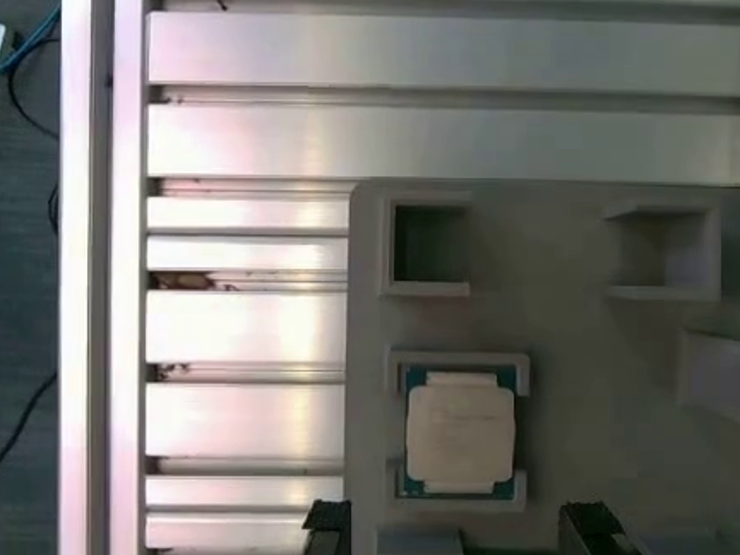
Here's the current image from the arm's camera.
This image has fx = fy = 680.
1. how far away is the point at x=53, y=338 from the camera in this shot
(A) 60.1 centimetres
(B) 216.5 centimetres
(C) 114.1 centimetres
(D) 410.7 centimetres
C
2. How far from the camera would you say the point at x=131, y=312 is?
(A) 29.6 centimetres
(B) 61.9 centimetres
A
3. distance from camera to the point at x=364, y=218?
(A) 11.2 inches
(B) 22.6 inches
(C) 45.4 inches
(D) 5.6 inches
A
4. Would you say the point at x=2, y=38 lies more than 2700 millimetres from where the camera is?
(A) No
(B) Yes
A
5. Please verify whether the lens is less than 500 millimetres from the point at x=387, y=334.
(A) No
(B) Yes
B
